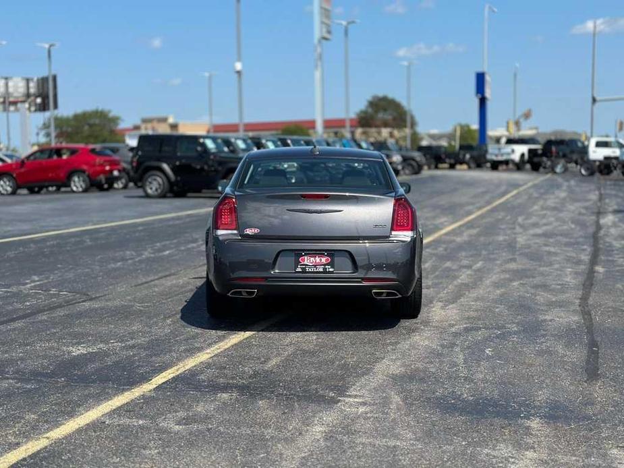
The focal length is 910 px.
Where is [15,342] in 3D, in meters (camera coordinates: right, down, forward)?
(-2.29, 0.84, 7.00)

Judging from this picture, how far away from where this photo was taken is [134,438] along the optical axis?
15.2 feet

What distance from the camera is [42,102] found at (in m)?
70.8

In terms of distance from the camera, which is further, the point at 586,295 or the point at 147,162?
the point at 147,162

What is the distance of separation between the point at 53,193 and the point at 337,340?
87.0ft

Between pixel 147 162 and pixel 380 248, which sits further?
pixel 147 162

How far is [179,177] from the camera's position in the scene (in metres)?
26.1

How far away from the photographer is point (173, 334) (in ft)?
23.9

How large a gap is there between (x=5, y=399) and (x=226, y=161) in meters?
20.7

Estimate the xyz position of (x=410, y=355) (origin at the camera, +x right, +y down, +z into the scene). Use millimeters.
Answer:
(714, 883, 6562)

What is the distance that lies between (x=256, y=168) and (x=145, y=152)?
62.1 feet

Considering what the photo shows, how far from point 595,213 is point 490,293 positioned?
40.0 ft

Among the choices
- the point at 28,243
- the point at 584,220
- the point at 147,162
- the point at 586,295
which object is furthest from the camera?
the point at 147,162

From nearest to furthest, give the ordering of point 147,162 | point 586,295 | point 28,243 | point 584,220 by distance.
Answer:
point 586,295 < point 28,243 < point 584,220 < point 147,162

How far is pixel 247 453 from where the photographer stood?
14.5 feet

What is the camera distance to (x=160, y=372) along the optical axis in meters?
6.03

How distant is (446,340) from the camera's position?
7062 mm

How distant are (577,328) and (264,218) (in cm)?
277

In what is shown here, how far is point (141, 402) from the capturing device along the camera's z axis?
17.4ft

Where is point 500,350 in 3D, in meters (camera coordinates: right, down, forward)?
(1.41, 0.87, 6.76)

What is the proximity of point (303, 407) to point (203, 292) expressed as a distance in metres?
4.28

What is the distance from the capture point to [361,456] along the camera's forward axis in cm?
440

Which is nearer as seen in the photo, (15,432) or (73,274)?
(15,432)
